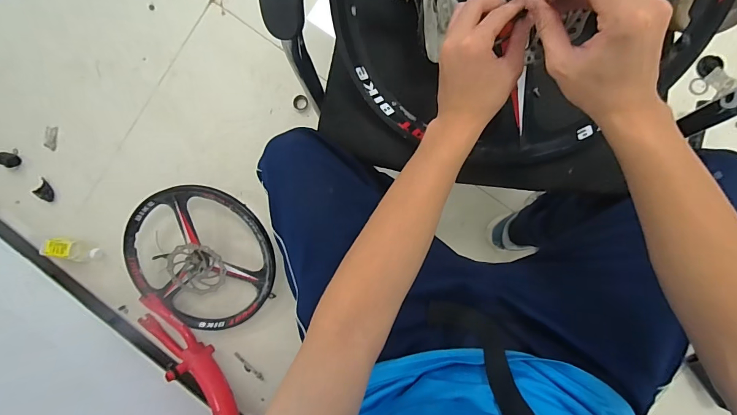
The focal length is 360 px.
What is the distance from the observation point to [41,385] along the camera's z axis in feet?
2.49

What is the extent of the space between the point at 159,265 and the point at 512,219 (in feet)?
3.25

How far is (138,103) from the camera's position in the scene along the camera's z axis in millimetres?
1090

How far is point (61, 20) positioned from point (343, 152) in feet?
3.79

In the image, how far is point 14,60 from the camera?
43.02 inches

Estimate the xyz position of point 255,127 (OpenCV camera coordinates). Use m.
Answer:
(-0.323, -0.229, 1.029)

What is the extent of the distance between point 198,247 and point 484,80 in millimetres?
847

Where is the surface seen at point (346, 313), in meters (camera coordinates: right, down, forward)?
(-0.019, 0.090, 0.307)

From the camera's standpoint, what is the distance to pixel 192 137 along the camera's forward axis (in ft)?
3.53

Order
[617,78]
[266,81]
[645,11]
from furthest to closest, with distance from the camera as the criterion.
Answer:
[266,81]
[617,78]
[645,11]

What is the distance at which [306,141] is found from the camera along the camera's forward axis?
1.696 feet

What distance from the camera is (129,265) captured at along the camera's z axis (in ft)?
3.29

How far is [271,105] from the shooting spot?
1.02m

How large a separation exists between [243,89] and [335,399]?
3.159 ft

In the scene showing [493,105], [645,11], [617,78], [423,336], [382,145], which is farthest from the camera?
[382,145]

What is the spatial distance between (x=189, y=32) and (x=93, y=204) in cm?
58.7

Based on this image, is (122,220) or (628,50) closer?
(628,50)

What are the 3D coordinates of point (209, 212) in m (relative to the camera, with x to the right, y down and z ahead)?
(-0.469, 0.015, 1.058)

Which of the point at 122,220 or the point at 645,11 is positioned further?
the point at 122,220

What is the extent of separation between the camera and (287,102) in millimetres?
1004

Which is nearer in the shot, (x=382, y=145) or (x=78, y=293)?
(x=382, y=145)

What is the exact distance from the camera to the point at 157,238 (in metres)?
1.06

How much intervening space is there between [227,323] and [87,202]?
56.5 cm
